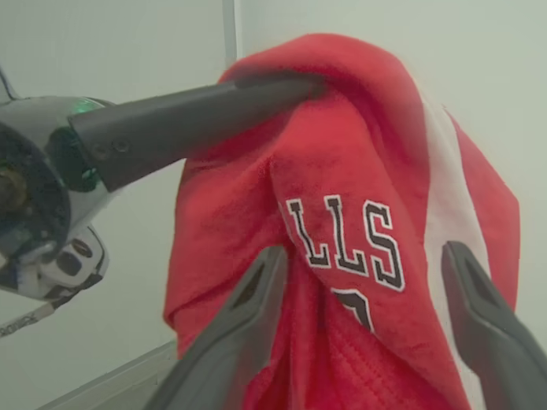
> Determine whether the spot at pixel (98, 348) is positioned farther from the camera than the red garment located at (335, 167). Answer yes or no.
yes
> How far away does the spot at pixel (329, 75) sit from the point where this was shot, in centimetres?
Maybe 12.4cm.
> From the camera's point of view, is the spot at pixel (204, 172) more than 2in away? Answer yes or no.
yes
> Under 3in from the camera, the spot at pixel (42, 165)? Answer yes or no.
no
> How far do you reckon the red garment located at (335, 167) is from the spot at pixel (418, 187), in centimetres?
Approximately 3.1cm.
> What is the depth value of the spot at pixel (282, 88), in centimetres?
It's roughly 12.9cm from the lens.
